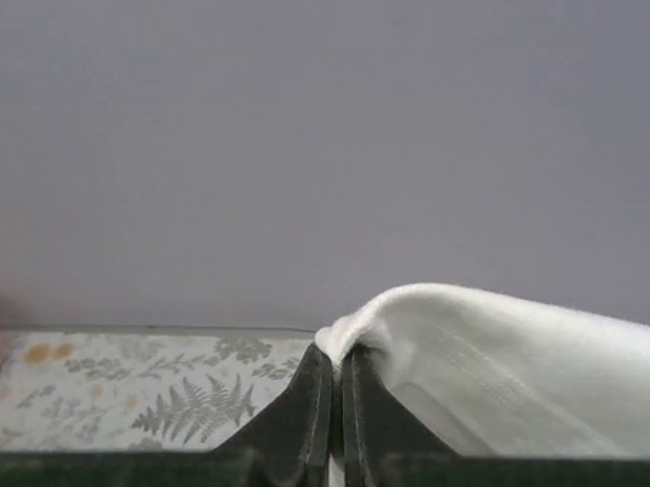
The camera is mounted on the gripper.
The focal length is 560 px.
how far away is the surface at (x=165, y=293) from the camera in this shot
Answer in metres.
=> Approximately 0.774 metres.
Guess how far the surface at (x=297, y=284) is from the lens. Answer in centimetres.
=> Estimated at 72.0 centimetres.
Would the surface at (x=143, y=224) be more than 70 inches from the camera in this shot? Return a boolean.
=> false
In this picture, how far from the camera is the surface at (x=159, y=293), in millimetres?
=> 777 millimetres or so.
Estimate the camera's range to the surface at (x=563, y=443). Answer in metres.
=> About 0.152 metres.
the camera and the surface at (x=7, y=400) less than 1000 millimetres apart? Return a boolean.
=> true
